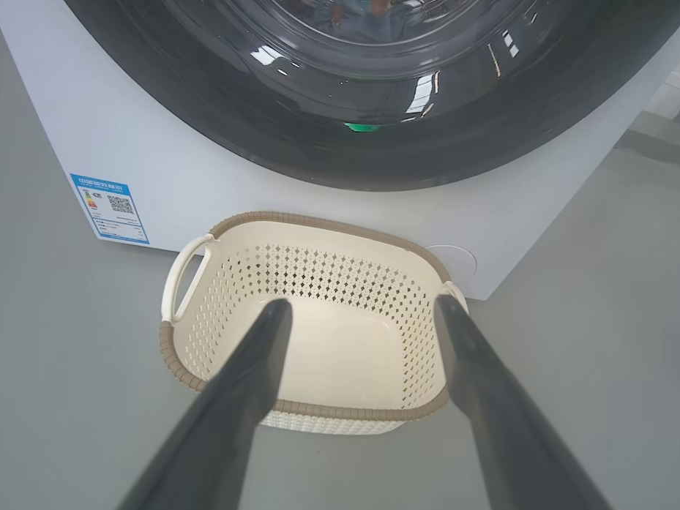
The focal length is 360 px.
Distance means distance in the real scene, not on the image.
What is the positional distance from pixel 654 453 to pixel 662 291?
35.0 cm

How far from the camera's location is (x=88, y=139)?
1.218 feet

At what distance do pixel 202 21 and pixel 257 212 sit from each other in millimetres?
195

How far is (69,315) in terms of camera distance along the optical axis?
45.0 cm

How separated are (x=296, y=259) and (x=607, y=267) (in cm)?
60.5

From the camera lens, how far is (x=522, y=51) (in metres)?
0.249

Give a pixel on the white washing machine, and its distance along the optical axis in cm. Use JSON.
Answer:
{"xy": [87, 134], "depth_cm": 36.6}

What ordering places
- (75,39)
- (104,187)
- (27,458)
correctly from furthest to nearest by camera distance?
(104,187) → (27,458) → (75,39)

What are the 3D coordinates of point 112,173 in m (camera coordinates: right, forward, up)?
(-0.246, 0.404, 0.089)

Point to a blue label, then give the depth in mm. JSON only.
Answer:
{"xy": [109, 207], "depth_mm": 449}

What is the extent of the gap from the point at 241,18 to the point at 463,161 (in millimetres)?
215

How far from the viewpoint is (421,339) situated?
426 millimetres

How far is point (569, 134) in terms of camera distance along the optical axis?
1.039ft

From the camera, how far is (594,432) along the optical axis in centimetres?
44.0

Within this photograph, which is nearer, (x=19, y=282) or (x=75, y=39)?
(x=75, y=39)

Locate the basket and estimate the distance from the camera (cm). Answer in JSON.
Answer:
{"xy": [315, 222], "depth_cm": 42.7}

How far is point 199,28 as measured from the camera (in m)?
0.269

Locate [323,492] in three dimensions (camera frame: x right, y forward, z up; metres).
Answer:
(-0.016, 0.367, -0.240)

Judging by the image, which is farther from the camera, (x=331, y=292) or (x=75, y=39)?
(x=331, y=292)

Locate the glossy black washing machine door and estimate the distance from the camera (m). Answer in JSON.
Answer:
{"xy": [372, 141], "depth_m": 0.308}

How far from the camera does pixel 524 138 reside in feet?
0.929
